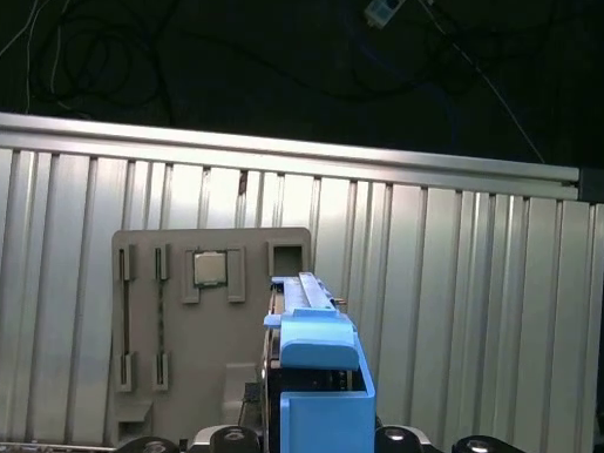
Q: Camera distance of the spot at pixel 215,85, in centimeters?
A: That's 132.0 cm.
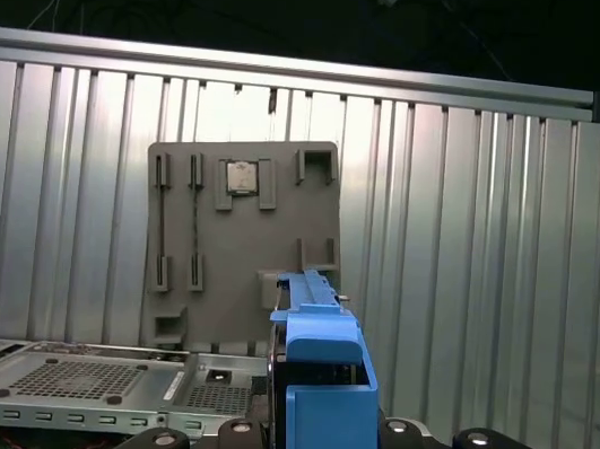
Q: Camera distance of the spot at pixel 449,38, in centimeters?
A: That's 140.5 cm.
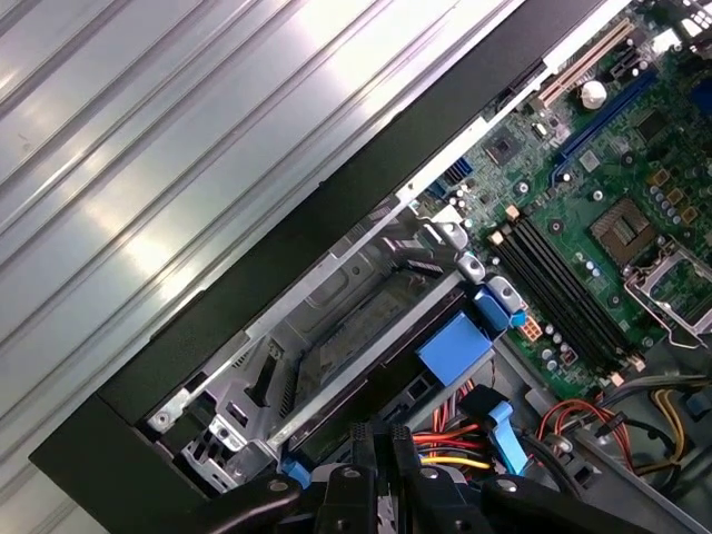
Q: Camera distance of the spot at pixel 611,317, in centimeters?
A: That's 33.2 cm.
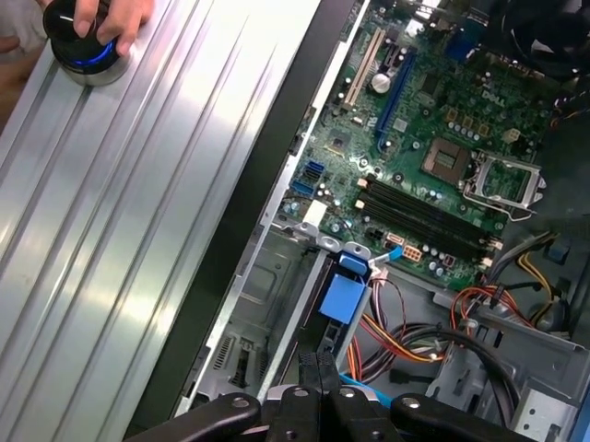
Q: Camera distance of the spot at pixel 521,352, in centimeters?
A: That's 28.8 cm.
